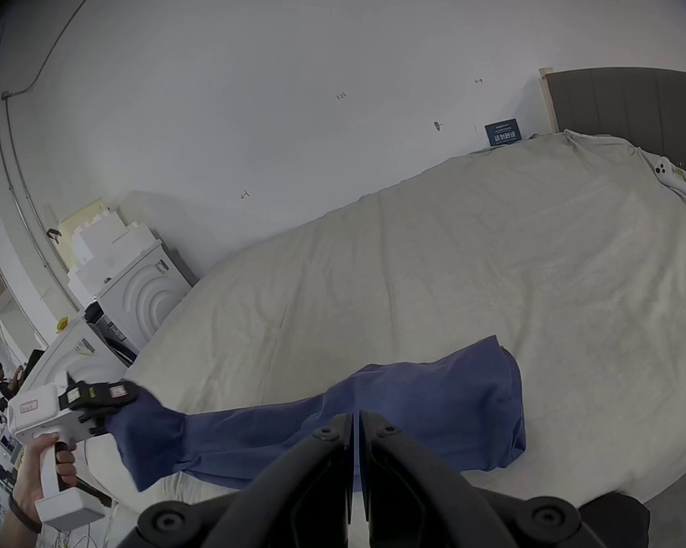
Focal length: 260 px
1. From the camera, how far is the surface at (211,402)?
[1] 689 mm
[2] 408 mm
2
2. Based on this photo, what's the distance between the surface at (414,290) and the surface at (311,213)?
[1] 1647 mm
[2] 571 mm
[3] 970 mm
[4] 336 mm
3
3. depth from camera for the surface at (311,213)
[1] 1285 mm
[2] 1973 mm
1
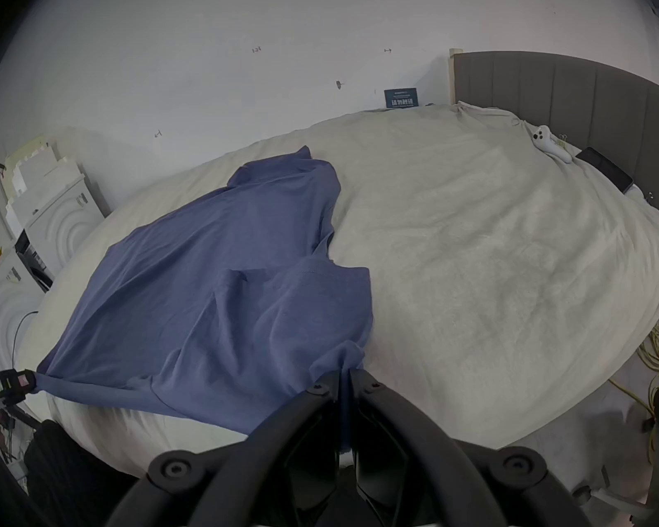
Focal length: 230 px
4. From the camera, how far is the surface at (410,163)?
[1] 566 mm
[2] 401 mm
2
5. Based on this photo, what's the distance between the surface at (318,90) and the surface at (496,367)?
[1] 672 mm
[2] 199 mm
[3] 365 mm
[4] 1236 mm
4
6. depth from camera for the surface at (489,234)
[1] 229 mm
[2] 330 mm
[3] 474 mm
1
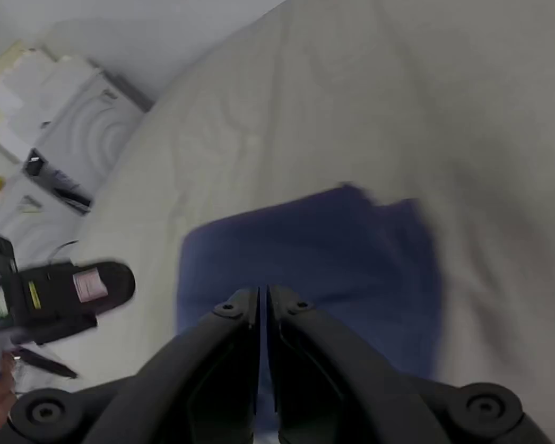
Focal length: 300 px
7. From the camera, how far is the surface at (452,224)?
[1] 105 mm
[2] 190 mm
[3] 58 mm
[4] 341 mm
2
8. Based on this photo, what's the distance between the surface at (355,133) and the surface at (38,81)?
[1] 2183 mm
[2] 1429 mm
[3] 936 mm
2
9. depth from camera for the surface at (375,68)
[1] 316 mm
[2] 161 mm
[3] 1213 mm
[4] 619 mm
1
